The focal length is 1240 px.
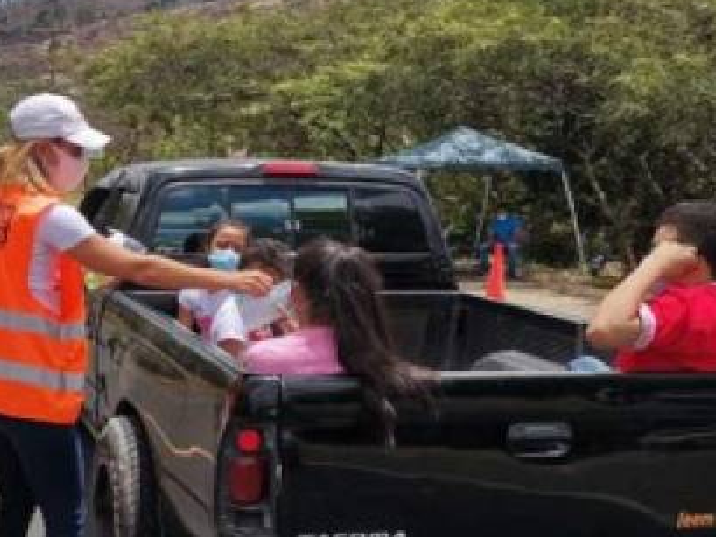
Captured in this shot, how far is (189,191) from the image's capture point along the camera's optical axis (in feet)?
20.5

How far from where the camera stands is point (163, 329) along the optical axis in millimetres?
4448

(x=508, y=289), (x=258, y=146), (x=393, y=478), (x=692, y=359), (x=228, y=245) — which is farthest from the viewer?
(x=258, y=146)

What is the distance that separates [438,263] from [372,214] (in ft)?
1.43

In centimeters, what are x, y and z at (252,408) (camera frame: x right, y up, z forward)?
(-30, -41, 356)

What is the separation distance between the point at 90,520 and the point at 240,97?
38.9m

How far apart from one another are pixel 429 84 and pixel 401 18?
5.28 meters

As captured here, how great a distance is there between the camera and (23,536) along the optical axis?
4223 mm

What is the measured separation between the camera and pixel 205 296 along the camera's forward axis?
5.45 meters

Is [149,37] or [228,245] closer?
[228,245]

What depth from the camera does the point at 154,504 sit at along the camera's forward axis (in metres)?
4.47

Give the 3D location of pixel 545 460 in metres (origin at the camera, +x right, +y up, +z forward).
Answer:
(0.57, -0.60, 3.88)

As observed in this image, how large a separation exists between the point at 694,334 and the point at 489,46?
1860 cm

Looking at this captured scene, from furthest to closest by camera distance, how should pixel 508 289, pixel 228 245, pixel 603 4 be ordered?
pixel 603 4
pixel 508 289
pixel 228 245

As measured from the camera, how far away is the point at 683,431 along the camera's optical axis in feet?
13.3

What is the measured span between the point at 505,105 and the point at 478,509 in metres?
20.5

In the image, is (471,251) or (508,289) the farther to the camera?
(471,251)

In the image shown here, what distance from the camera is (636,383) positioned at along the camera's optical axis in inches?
156

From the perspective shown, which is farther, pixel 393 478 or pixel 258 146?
pixel 258 146

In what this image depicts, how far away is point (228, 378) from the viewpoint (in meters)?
3.66

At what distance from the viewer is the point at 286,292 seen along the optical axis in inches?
197

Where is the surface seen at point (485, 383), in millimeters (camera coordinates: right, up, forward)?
(377, -347, 3763)

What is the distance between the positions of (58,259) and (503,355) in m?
2.24
